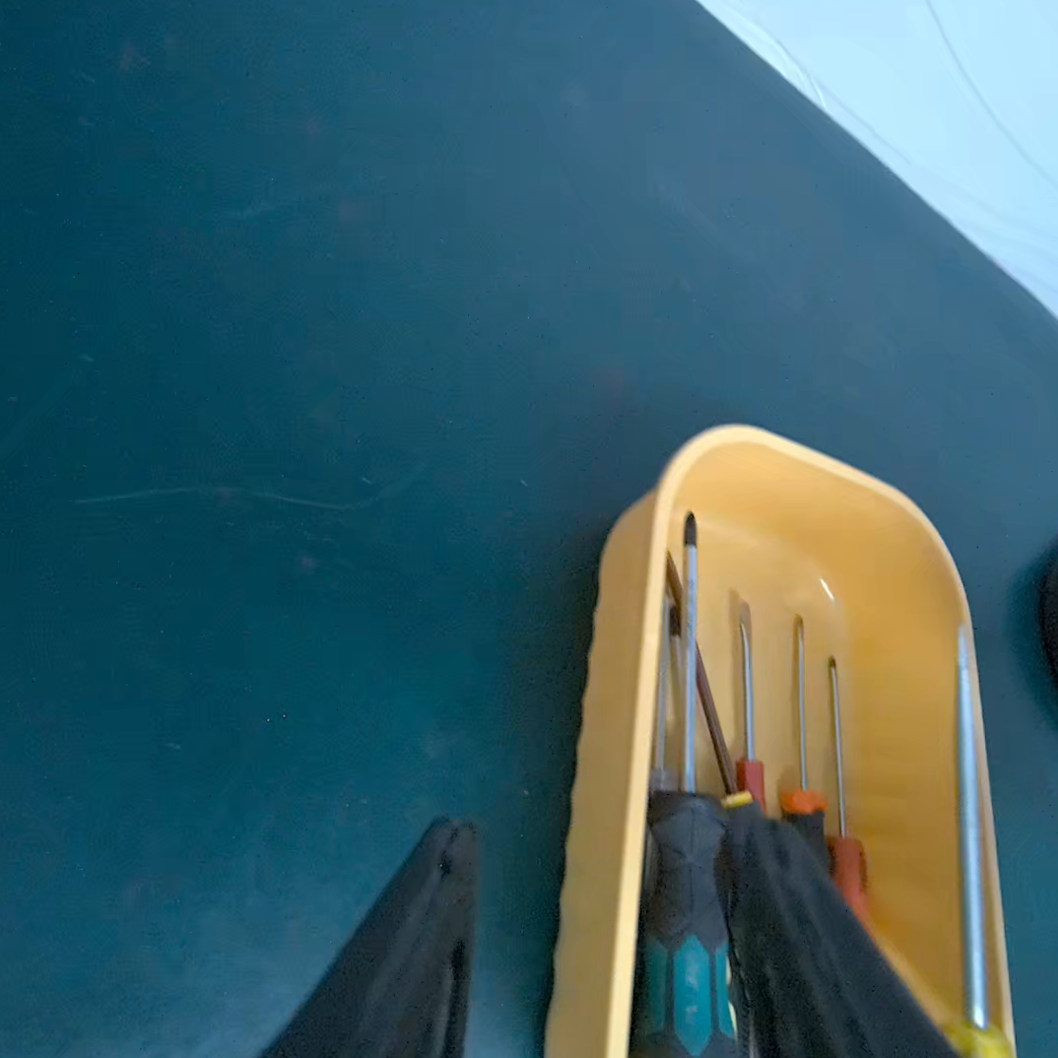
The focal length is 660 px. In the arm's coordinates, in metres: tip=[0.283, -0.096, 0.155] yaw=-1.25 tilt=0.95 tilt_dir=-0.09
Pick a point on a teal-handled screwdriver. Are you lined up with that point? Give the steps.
Teal-handled screwdriver: at (685, 1047)
Spot straight below the gripper: (393, 811)
Error right in the image ~ 0.086 m
Error up in the image ~ -0.062 m
Image right, in the arm's axes = (cos(yaw), sin(yaw)) = (cos(-1.25), sin(-1.25)) = (0.315, -0.949)
Image up, in the arm's axes = (-sin(yaw), cos(yaw)) = (0.949, 0.315)
Move = error right * image right + error up * image up = 0.086 * (0.315, -0.949) + (-0.062) * (0.949, 0.315) = (-0.032, -0.101) m
New position = tip + move = (0.283, -0.096) + (-0.032, -0.101) = (0.251, -0.197) m
Length of the move = sqrt((-0.032)**2 + (-0.101)**2) = 0.106 m
Lined up (within 0.02 m)? 0.106 >= 0.02, so no
